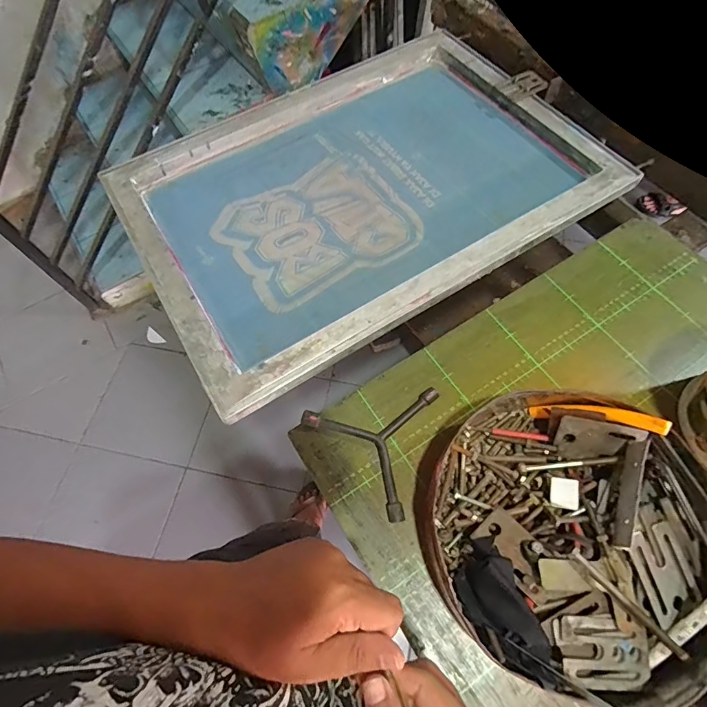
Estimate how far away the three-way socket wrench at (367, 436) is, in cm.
48.4
